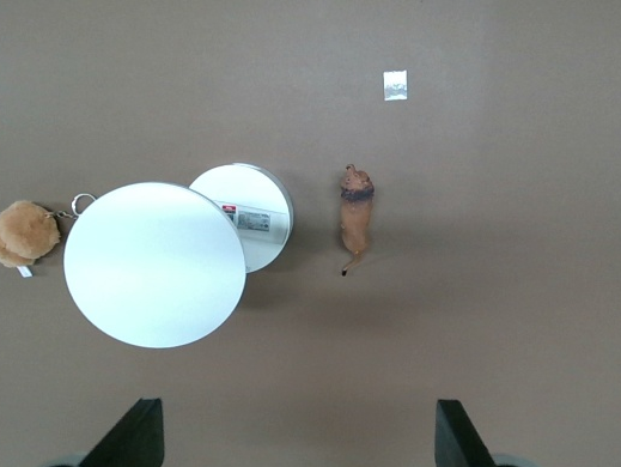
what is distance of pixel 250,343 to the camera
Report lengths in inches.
Approximately 22.0 in
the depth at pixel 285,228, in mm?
Approximately 503 mm
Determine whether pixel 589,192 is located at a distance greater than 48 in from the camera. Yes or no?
No
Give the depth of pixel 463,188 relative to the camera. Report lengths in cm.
Approximately 50.6 cm
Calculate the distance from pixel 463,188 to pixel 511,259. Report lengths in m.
Approximately 0.100 m
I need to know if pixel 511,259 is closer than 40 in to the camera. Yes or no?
Yes
